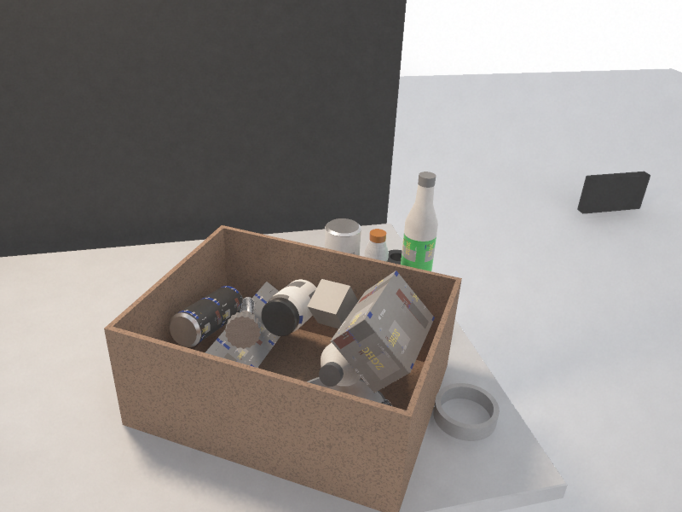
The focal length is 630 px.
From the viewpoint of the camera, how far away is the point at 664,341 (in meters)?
2.415

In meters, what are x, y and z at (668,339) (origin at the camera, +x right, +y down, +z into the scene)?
(1.271, 0.322, 2.430)

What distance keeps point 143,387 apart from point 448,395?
43.8 centimetres

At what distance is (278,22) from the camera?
3.934 feet

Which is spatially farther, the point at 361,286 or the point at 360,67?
the point at 360,67

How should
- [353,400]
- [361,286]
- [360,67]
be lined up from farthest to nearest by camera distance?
[360,67]
[361,286]
[353,400]

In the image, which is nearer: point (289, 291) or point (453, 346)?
point (289, 291)

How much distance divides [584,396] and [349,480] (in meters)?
1.608

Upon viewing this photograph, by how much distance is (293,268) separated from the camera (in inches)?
40.02

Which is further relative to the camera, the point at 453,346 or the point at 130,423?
the point at 453,346

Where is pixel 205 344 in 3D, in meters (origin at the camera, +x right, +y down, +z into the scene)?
(-0.224, 0.145, 1.031)

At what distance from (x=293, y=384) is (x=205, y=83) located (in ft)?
2.389

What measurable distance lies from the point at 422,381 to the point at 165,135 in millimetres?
789

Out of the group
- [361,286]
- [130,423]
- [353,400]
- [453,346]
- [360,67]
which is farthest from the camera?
[360,67]

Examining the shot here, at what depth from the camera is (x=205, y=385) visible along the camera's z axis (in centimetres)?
77.6

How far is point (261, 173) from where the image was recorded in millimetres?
1349

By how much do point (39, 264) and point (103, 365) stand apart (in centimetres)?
35.6

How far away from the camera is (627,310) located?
258.7 centimetres

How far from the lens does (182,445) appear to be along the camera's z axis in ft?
2.796

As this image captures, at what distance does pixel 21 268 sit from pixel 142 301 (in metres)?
0.500

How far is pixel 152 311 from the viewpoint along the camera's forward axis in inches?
34.47

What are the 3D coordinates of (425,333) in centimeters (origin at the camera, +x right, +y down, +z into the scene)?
(12.0, 10.9, 88.8)

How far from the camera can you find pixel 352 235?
113.0 centimetres
